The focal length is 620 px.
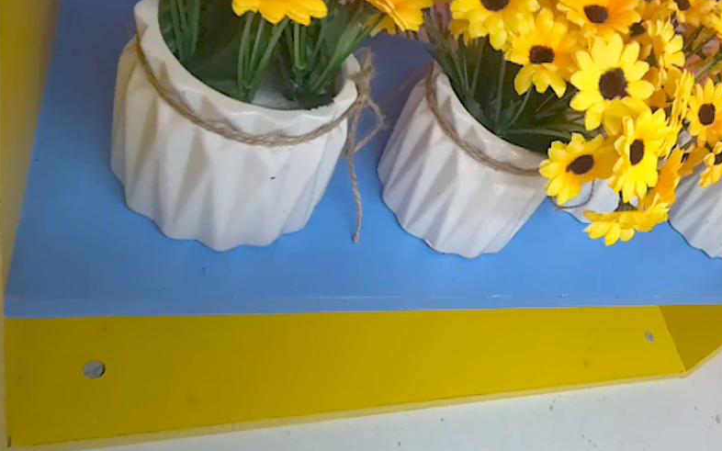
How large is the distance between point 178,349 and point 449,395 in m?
0.173

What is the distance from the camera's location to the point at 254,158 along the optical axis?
0.860ft

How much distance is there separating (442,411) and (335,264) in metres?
0.181

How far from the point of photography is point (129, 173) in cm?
29.2

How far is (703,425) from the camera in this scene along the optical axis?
0.506 metres

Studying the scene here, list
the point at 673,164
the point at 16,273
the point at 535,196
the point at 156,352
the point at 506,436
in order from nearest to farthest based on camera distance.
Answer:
the point at 673,164 < the point at 16,273 < the point at 535,196 < the point at 156,352 < the point at 506,436

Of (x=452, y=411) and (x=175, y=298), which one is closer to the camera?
(x=175, y=298)

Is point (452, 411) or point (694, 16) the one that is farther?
point (452, 411)

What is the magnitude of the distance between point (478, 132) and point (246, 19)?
106 mm

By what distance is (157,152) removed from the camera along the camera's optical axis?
0.885 feet

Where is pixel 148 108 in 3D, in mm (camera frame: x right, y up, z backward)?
(-73, 42, -264)

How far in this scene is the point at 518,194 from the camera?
12.02 inches

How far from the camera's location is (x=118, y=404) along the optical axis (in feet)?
1.296

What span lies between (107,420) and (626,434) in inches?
14.08

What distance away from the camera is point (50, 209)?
29.6 centimetres

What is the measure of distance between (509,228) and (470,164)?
52mm

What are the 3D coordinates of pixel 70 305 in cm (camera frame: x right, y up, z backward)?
(-10.1, -2.7, -28.0)

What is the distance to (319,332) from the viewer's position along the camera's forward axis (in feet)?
1.470

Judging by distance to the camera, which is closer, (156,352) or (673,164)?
(673,164)

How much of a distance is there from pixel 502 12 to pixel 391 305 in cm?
15.4

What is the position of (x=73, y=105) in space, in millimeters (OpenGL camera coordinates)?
(-120, 52, -328)

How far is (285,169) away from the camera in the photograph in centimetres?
27.0

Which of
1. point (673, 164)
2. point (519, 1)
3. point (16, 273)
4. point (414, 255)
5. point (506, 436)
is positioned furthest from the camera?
point (506, 436)
